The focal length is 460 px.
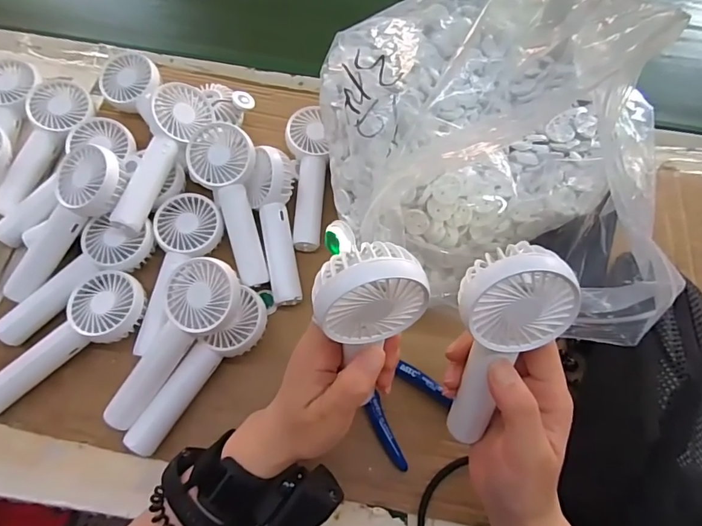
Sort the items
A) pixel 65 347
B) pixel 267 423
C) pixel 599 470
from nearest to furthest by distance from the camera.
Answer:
pixel 267 423
pixel 599 470
pixel 65 347

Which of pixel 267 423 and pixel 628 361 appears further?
pixel 628 361

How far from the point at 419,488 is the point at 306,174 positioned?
0.931 ft

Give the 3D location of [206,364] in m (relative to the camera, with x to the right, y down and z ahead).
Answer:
(-0.114, 0.080, 0.365)

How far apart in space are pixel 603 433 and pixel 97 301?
0.40 meters

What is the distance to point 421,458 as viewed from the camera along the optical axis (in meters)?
0.36

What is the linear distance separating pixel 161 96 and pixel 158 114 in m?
0.02

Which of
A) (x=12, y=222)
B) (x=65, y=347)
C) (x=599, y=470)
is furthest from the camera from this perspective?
(x=12, y=222)

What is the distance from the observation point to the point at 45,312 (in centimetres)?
38.5

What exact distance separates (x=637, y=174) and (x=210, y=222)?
0.34 metres

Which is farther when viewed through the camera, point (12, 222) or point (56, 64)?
point (56, 64)

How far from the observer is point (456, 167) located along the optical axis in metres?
0.33

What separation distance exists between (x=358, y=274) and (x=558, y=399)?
14.2 cm

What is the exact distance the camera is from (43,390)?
374 mm

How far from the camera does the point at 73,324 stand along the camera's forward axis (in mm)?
367

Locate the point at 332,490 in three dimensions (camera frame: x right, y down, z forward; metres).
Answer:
(-0.012, 0.152, 0.311)

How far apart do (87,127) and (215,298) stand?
0.23 metres

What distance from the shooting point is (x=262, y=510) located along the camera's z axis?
12.12 inches

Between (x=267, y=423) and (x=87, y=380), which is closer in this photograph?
(x=267, y=423)

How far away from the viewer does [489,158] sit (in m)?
0.33

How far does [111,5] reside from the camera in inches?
23.29

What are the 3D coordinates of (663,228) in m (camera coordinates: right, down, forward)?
(0.304, -0.033, 0.452)

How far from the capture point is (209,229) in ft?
1.32
